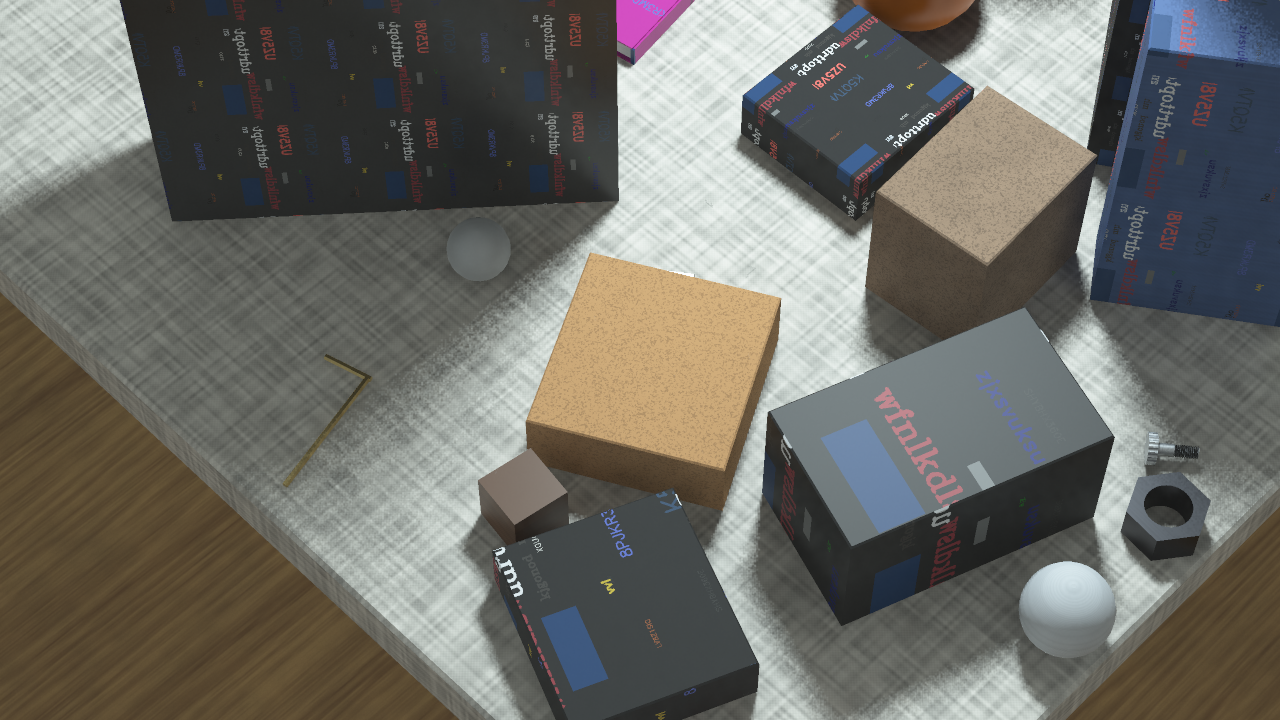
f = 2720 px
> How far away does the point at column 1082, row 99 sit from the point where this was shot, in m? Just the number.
1.3
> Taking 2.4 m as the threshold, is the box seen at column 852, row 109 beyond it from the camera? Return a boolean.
False
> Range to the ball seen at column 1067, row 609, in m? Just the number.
1.1
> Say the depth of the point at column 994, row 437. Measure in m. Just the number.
1.1
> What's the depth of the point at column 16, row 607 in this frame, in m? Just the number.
1.9
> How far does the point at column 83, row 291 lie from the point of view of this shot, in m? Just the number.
1.2
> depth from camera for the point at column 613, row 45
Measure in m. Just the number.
1.2
